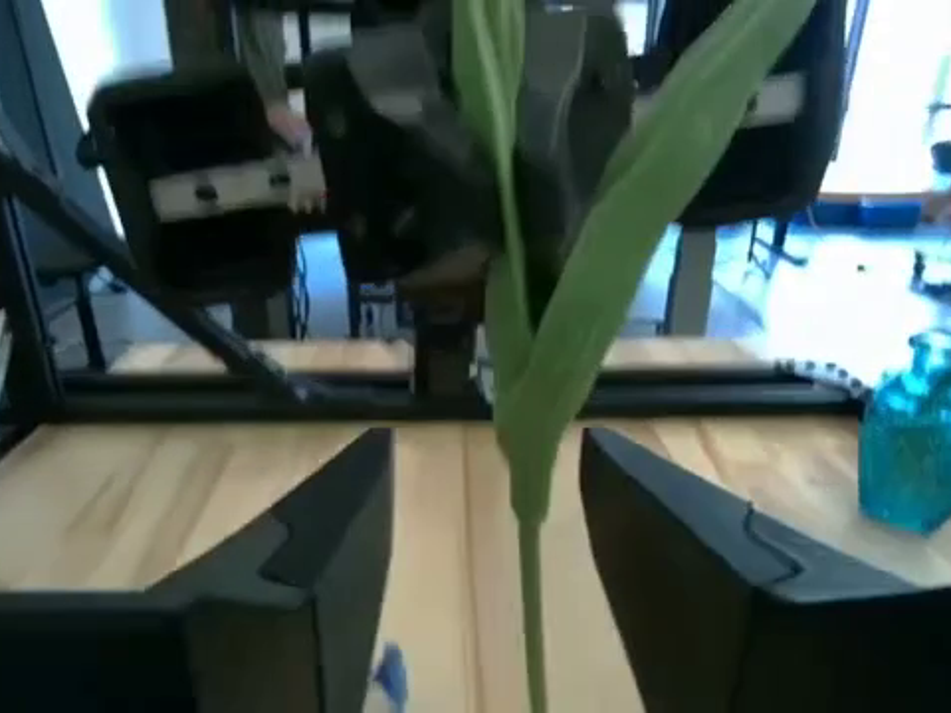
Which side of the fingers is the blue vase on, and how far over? About 0.286 m right.
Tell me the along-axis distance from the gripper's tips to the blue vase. Roughly 0.254 m.
